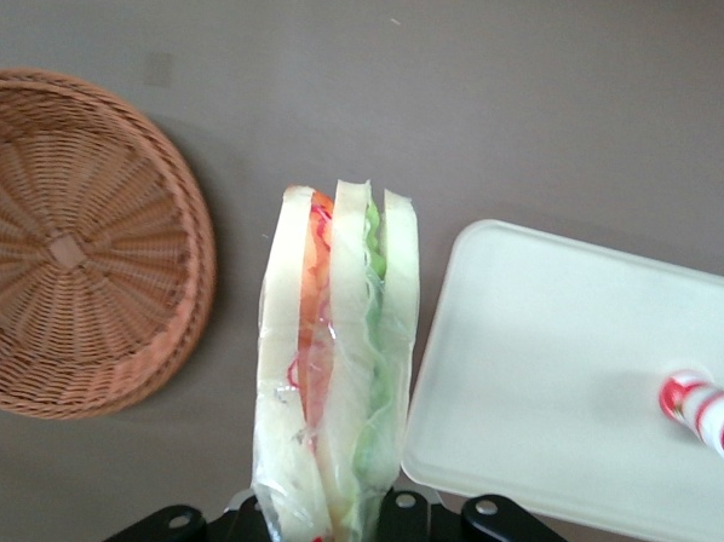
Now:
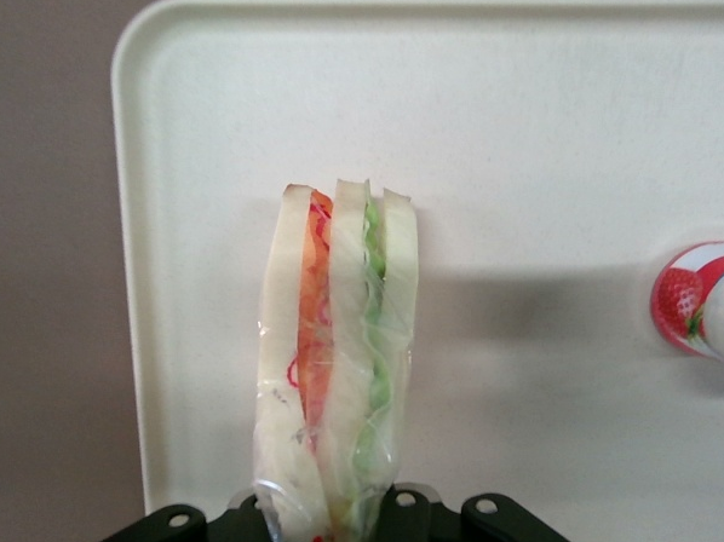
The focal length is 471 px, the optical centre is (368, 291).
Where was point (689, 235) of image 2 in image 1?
[682, 365]
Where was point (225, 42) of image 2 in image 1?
[504, 237]
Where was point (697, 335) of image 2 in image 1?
[679, 412]
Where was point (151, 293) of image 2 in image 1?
[433, 338]
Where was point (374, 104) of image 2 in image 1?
[561, 278]
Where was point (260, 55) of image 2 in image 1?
[518, 245]
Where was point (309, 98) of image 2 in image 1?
[533, 269]
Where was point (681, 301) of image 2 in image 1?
[674, 394]
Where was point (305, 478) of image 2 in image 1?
moved
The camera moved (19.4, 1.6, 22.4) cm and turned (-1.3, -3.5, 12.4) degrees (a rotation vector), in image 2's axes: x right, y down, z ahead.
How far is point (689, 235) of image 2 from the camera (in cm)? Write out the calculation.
In image 1: (682, 365)
Lens distortion: small
With the camera's turn undone = (682, 365) rotated by (1.3, 3.5, -12.4) degrees = (733, 282)
Shift in y = 282 - 235 = 47 px
Pixels from centre = 282 - 291 = -9 px
Depth = (focal length * move down - pixels from centre * move ahead) / shift = (471 * 1.6 - (-9) * 22.4) / 47 = (753.6 - (-201.6)) / 47 = 955.2 / 47 = 20.3 cm
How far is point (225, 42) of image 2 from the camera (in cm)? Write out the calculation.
In image 1: (504, 237)
Lens distortion: small
With the camera's turn undone = (504, 237) rotated by (1.3, 3.5, -12.4) degrees = (520, 193)
Shift in x = 520 - 225 = 295 px
Pixels from centre = 520 - 368 = 152 px
Depth = (focal length * move right - pixels from centre * move ahead) / shift = (471 * 19.4 - 152 * 22.4) / 295 = (9137.4 - 3404.8) / 295 = 5732.6 / 295 = 19.4 cm
